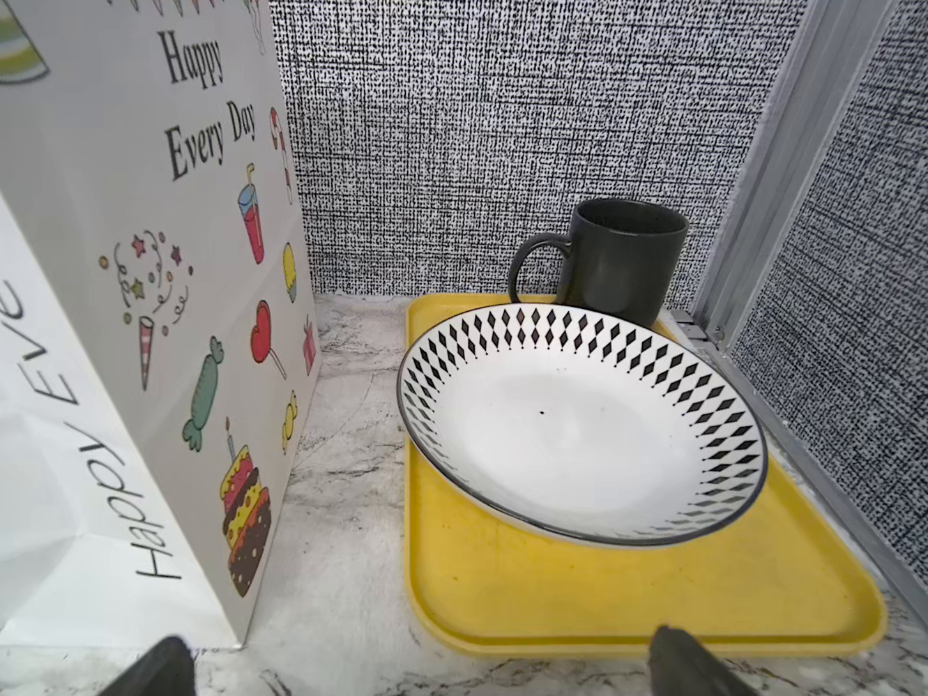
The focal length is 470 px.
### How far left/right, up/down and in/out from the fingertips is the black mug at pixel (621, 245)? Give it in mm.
Right 139 mm, then up 32 mm, then forward 280 mm.

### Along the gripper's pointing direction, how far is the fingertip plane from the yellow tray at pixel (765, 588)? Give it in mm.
102 mm.

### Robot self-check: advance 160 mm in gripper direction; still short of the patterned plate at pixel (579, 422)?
Yes.

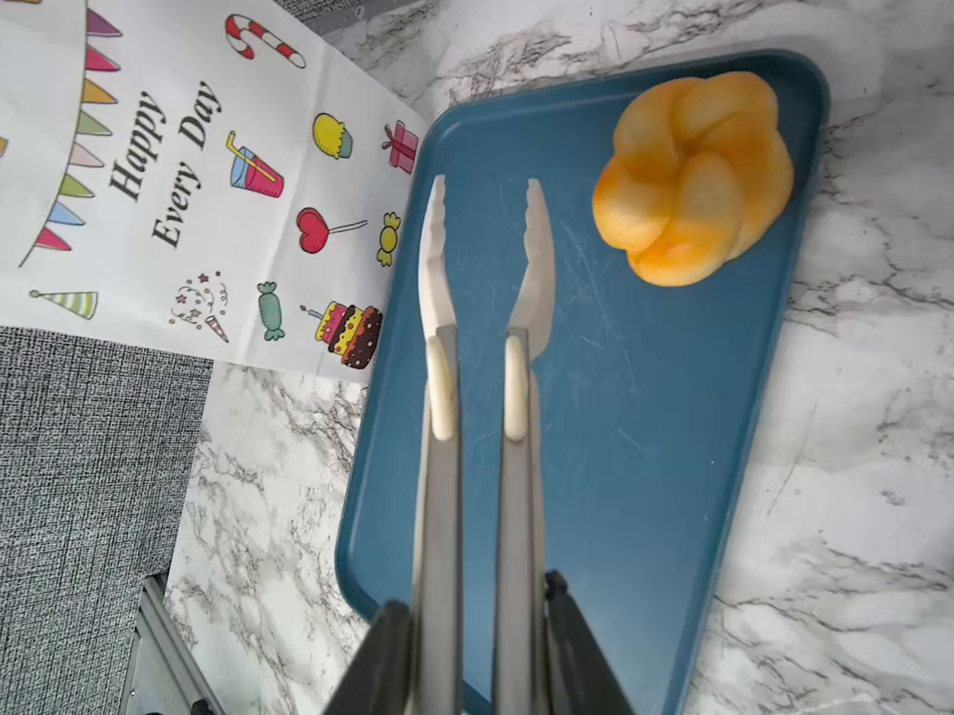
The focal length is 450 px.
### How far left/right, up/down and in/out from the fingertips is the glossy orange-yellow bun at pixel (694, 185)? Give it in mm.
Right 100 mm, then up 66 mm, then forward 162 mm.

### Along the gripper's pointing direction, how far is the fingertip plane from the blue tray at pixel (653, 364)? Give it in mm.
162 mm.

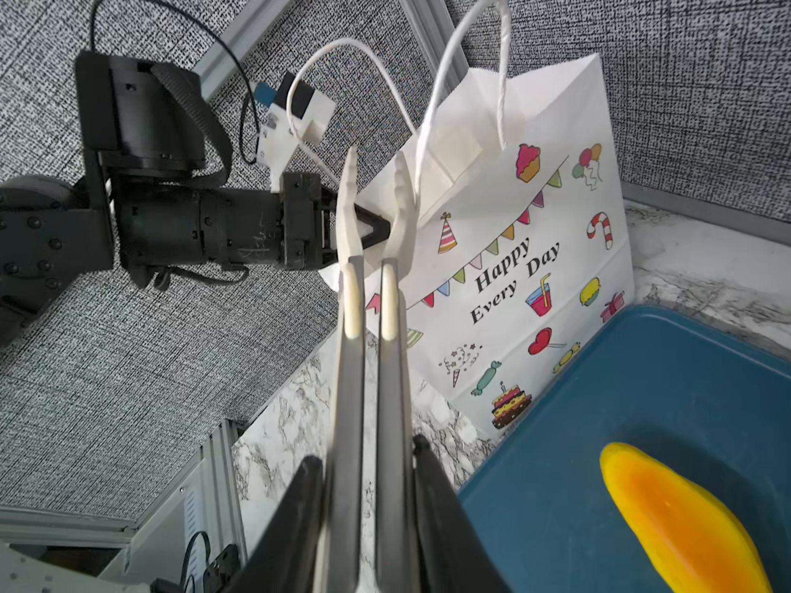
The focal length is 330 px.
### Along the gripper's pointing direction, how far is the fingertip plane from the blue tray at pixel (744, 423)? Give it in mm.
137 mm.

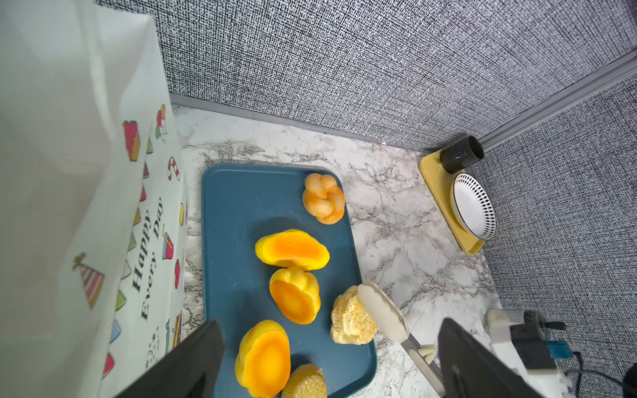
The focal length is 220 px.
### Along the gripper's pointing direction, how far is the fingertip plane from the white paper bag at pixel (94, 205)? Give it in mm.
19 mm.

